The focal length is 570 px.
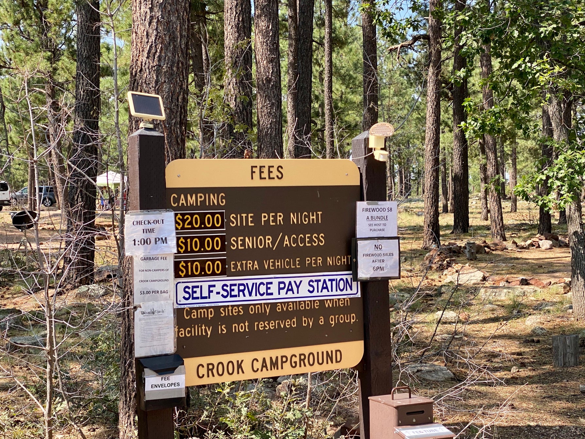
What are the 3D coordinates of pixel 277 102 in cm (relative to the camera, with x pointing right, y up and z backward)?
(-25, 194, -951)

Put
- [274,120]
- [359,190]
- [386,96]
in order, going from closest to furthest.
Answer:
[359,190] < [274,120] < [386,96]

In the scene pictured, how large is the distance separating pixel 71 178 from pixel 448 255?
463 inches

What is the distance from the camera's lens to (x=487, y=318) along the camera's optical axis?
945 centimetres

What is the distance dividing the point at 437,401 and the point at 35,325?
6.56m

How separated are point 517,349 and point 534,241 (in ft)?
35.9

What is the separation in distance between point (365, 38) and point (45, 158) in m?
11.6

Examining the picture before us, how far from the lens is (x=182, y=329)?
3135mm

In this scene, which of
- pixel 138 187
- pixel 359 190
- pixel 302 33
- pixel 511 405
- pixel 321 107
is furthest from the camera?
pixel 321 107

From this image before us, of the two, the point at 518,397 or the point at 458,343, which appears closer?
the point at 518,397

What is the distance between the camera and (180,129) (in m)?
4.55

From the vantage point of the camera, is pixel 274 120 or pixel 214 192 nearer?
pixel 214 192

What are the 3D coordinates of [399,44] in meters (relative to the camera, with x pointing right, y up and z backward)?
(3.18, 5.20, -17.06)

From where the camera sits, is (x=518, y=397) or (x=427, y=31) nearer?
(x=518, y=397)

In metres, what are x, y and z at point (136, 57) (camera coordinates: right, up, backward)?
(-1.21, 1.26, -4.42)

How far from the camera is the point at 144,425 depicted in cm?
300

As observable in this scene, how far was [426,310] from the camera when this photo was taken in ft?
32.5

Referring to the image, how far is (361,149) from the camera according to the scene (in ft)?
12.0

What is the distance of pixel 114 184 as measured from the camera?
6830mm

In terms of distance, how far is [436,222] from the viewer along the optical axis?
16.7 metres

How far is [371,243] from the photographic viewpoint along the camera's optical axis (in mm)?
3555

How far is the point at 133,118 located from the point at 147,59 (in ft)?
1.54

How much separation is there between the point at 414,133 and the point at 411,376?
1157 inches
